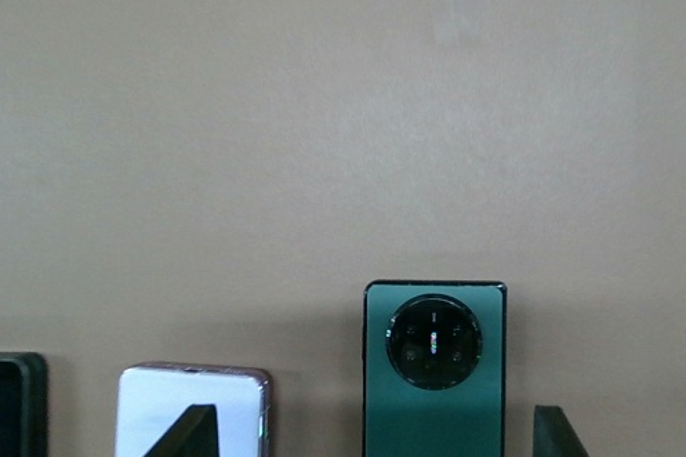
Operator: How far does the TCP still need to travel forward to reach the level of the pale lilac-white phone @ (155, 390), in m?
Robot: 0.098 m
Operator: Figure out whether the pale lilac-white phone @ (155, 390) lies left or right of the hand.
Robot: left
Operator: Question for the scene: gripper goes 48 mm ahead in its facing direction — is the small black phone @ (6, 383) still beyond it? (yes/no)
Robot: yes
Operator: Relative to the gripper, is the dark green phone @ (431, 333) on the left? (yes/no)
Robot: no
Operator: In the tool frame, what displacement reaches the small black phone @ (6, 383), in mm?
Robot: left by 194 mm; down by 31 mm; forward by 101 mm
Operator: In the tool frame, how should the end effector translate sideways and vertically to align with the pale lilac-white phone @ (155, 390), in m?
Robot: left by 0.117 m; down by 0.033 m
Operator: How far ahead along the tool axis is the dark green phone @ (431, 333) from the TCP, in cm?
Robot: 8.6 cm
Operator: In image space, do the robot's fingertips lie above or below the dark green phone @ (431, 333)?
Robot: below
